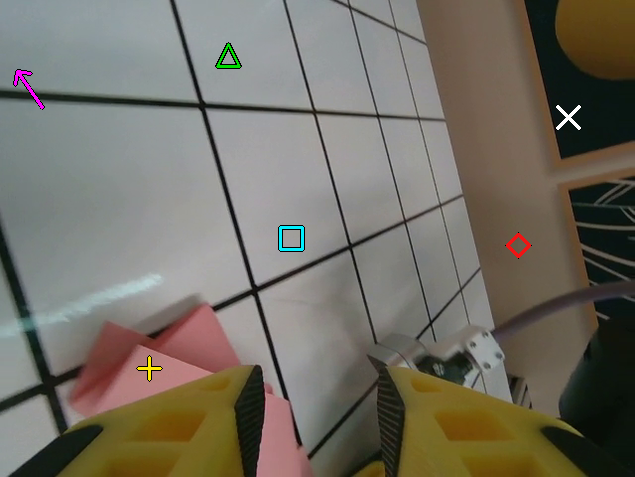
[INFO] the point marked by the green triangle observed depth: 0.223 m
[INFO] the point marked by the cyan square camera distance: 0.239 m
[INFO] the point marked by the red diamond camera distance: 0.557 m
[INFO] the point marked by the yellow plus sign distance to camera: 0.150 m
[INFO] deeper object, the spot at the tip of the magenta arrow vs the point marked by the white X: the point marked by the white X
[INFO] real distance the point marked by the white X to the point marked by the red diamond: 0.178 m
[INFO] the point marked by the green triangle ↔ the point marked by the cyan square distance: 0.111 m
